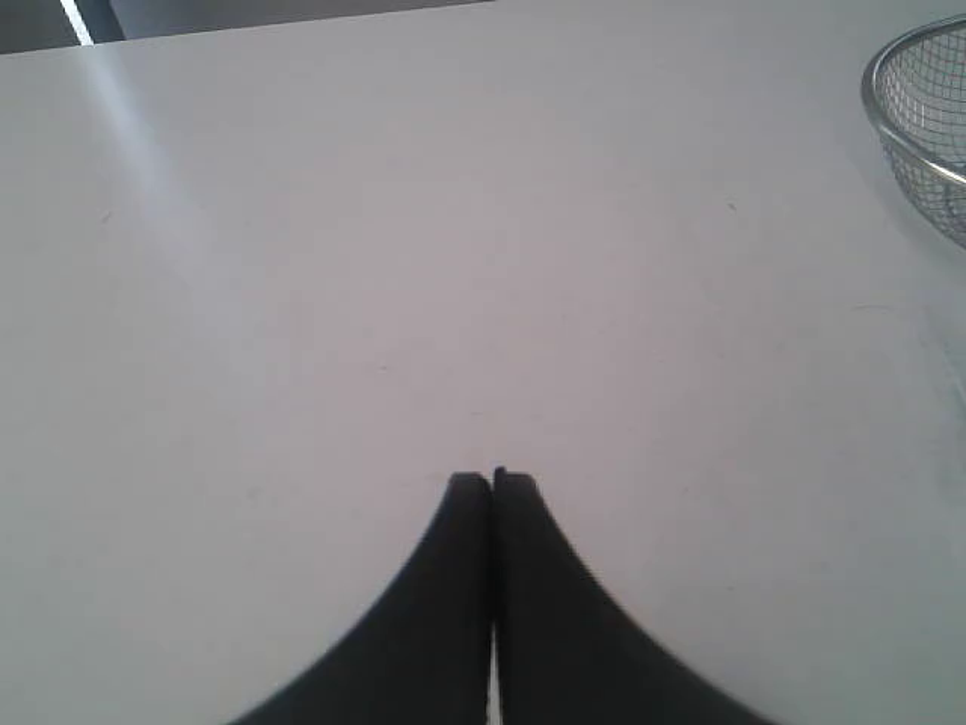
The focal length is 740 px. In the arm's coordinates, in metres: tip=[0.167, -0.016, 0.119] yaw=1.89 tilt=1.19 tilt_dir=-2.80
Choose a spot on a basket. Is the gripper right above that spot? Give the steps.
Basket: at (913, 83)
Going straight down, the gripper lands: below the picture
Error right in the picture ≈ 0.222 m
Error up in the picture ≈ 0.316 m
Picture right, in the arm's axes = (cos(yaw), sin(yaw)) = (cos(1.89), sin(1.89)) = (-0.314, 0.949)
Picture up, in the arm's axes = (-sin(yaw), cos(yaw)) = (-0.949, -0.314)
Move = error right * picture right + error up * picture up = 0.222 * (-0.314, 0.949) + 0.316 * (-0.949, -0.314) = (-0.370, 0.111) m
Goal = tip + move = (0.167, -0.016) + (-0.370, 0.111) = (-0.203, 0.095) m
Distance to move = sqrt((-0.370)^2 + 0.111^2) = 0.386 m
Lined up (within 0.02 m)? 0.386 >= 0.02, so no
